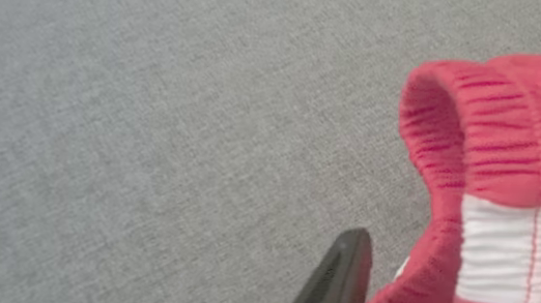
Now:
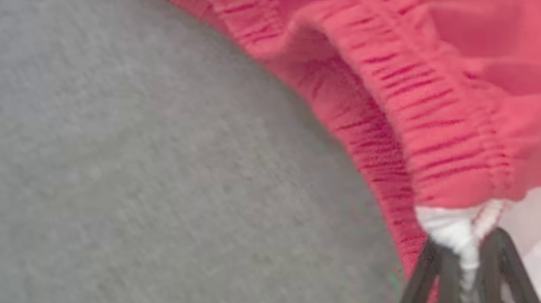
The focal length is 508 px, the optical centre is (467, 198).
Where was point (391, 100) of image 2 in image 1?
moved
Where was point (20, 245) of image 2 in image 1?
out of view
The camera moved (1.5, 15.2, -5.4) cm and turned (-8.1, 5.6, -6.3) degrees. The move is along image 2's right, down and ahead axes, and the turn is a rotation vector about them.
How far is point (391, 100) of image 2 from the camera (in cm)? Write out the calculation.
In image 1: it moved, so can't triangulate
Depth by eye: about 11.2 cm
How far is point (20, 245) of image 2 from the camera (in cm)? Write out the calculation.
In image 1: out of view, so can't triangulate
Depth by eye: about 13.4 cm
